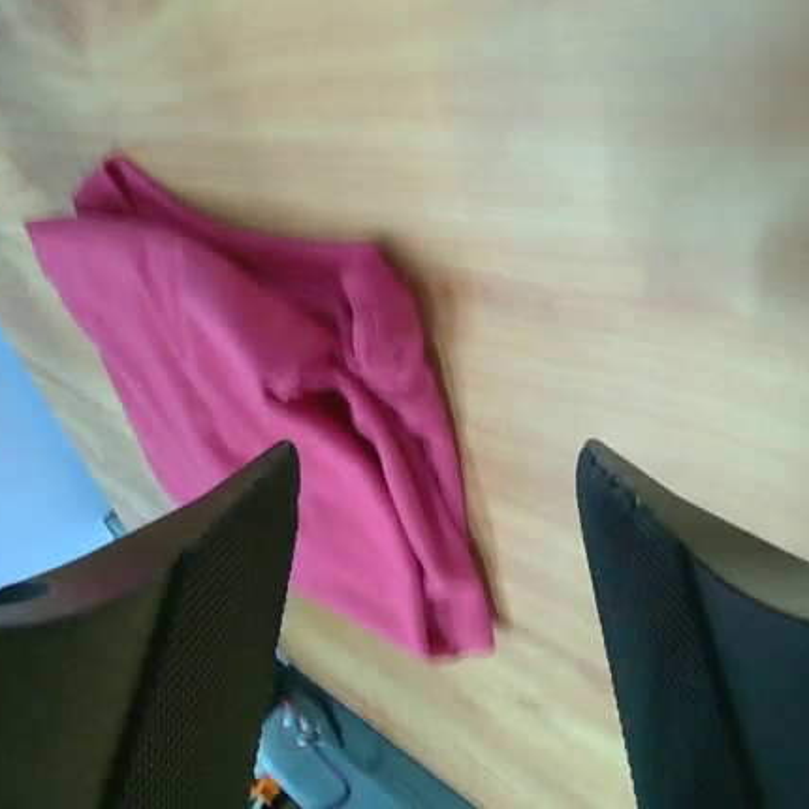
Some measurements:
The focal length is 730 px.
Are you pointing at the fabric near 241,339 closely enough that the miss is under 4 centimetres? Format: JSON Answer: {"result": false}
